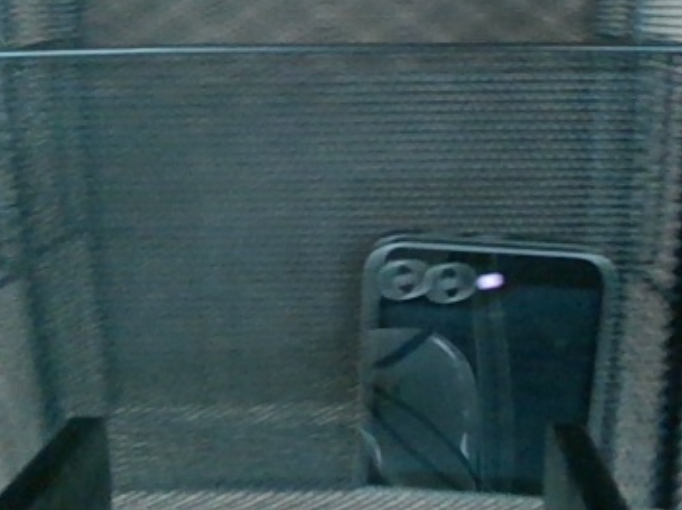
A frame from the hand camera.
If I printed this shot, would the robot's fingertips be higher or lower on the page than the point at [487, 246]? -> lower
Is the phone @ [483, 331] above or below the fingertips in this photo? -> above
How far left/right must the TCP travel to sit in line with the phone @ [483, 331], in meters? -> right by 0.04 m
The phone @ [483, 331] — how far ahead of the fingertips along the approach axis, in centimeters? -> roughly 7 cm
